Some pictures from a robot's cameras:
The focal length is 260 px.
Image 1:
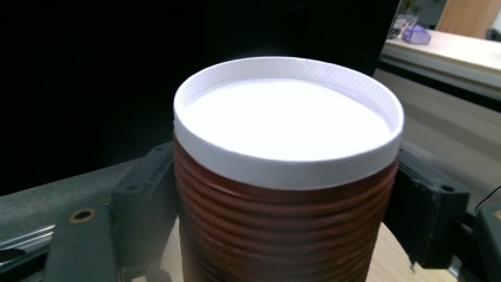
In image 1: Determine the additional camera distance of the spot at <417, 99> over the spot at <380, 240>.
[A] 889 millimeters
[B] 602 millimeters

A

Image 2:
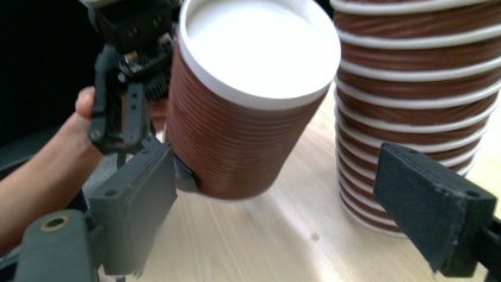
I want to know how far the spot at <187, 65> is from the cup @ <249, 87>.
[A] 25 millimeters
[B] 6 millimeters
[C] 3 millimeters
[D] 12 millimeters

A

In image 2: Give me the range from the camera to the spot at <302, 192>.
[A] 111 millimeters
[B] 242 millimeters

B

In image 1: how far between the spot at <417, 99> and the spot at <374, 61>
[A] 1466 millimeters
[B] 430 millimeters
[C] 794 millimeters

B

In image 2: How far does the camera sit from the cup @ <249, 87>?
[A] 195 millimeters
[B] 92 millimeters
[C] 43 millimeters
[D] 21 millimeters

B

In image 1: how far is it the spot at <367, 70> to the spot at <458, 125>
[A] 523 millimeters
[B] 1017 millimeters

A

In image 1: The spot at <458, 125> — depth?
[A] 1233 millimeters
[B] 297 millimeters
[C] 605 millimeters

A

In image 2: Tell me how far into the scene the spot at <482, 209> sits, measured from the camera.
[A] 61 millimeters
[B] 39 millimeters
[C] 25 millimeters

A

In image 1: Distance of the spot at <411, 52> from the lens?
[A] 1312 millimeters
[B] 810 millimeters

A

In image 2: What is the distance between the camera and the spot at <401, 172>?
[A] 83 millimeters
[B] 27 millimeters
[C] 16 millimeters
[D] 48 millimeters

A

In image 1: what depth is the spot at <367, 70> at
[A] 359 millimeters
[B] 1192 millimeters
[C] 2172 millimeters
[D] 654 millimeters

B

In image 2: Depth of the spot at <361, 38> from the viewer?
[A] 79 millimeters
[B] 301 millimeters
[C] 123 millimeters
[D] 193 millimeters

C

